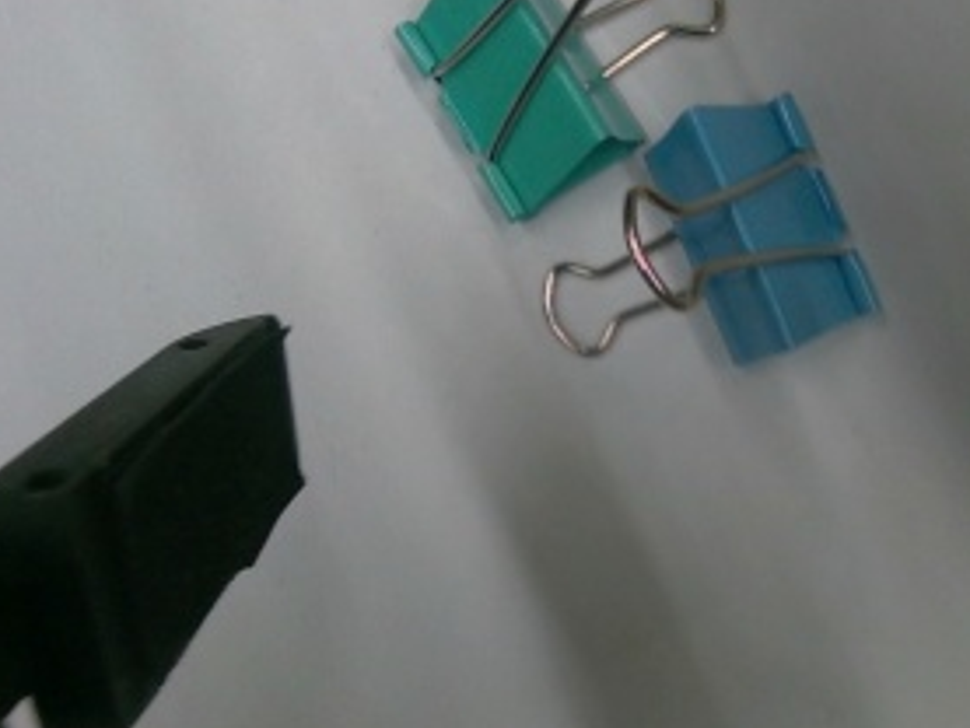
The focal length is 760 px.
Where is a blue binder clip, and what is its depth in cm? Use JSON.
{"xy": [740, 194], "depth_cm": 12.4}
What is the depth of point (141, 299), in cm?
14.4
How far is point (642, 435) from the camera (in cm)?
14.1
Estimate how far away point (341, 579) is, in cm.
14.2
